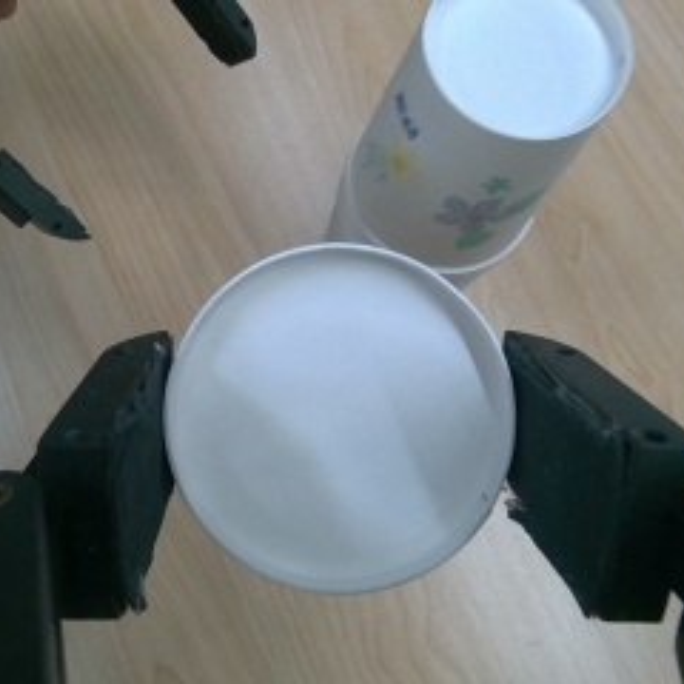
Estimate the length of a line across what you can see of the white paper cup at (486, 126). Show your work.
True span ≈ 5.4 cm
Opposite edges: (393, 76), (566, 170)
Apparent span = √((566 - 393)² + (170 - 76)²) = 197 px
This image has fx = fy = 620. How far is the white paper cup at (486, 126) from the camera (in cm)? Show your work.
Depth = focal length · true span / apparent span = 620 · 5.4 / 197 = 17.0 cm
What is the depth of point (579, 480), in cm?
7.7
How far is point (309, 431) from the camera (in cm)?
9.4
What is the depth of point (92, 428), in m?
0.072
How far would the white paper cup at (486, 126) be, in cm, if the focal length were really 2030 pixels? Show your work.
Depth = focal length · true span / apparent span = 2030 · 5.4 / 197 = 55.6 cm
